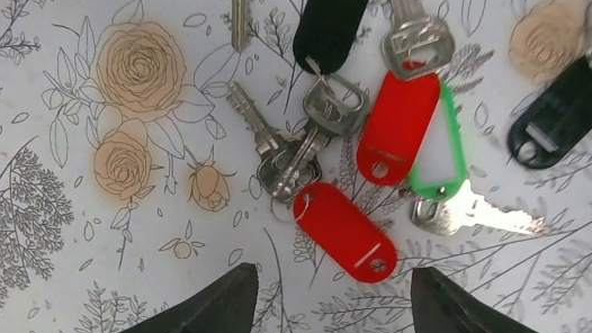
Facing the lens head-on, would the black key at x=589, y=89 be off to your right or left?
left
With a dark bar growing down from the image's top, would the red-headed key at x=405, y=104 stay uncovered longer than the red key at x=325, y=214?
no
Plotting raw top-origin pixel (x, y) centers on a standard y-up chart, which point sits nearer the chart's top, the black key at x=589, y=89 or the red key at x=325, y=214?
the red key
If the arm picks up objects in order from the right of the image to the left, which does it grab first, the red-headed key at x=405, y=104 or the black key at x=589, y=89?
the black key
